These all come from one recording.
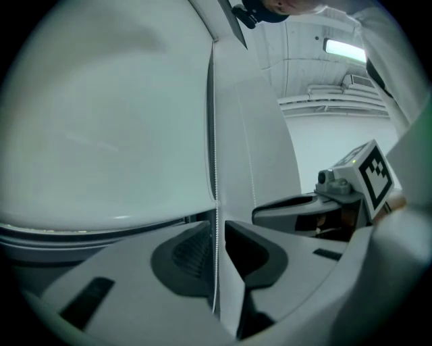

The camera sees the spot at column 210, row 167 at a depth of 290 mm.
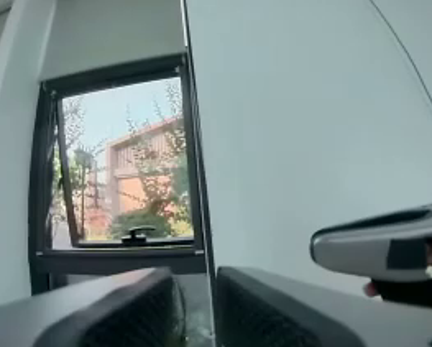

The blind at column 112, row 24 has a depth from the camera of 988 mm.
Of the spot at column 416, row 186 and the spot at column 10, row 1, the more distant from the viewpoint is the spot at column 10, row 1.
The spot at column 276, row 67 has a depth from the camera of 700 mm.
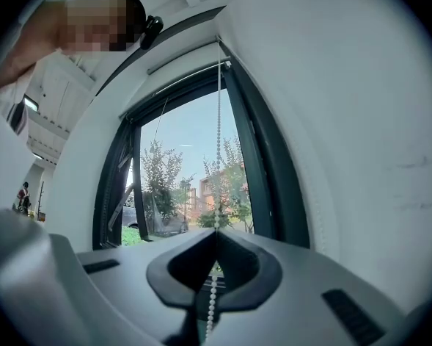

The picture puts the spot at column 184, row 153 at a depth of 533 mm.
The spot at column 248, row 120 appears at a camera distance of 272 mm.
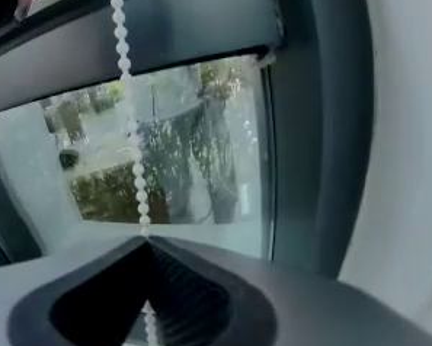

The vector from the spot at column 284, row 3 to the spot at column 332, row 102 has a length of 79 mm.
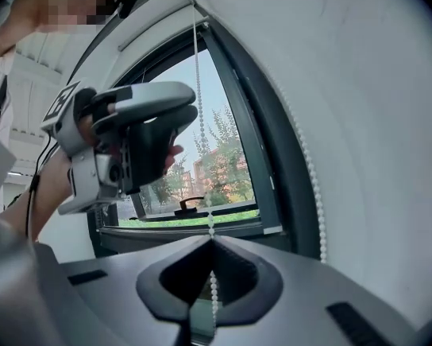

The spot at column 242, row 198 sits 451 mm from the camera.
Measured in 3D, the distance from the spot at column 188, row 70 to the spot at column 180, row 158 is 442 mm.
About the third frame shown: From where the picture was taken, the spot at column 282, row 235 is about 151 mm away.
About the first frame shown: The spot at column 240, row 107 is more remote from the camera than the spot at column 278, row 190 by 90 mm.
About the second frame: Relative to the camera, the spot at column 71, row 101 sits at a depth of 1104 mm.
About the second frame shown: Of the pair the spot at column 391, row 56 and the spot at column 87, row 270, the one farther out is the spot at column 87, row 270.
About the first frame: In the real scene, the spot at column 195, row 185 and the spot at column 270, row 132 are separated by 256 mm, point to point.
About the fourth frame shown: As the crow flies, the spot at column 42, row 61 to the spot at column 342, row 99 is 251 mm.
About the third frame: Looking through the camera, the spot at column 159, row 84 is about 484 mm away.
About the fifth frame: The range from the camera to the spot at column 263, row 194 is 197 mm.
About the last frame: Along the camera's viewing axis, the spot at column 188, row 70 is 477 mm out.
